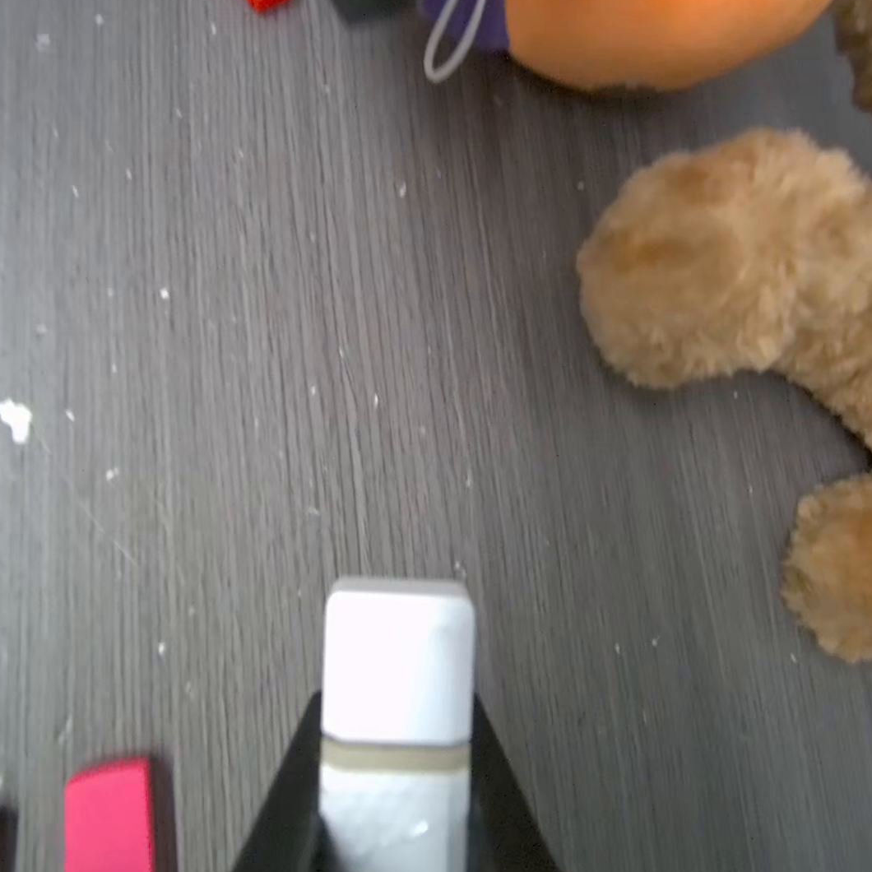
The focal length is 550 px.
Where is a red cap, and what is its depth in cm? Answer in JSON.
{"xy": [107, 791], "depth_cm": 13.1}
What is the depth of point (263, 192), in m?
0.176
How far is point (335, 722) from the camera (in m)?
0.064
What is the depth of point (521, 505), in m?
0.179
